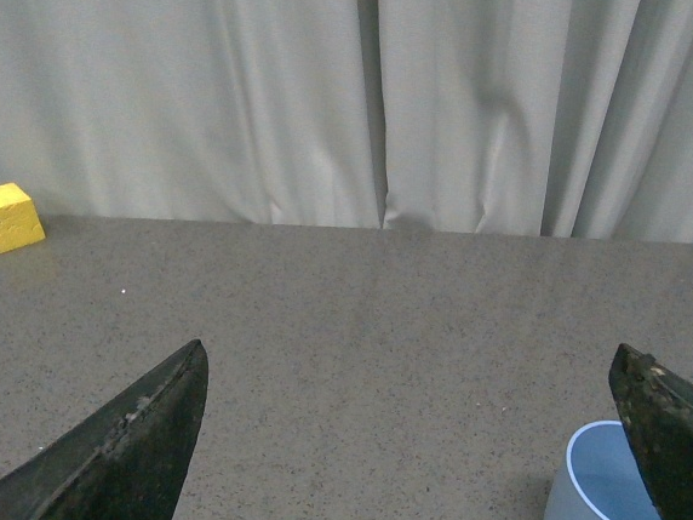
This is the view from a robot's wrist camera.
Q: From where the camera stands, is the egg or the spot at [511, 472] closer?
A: not in this picture
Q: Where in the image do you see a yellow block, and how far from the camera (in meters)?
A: [6, 217], 0.60 m
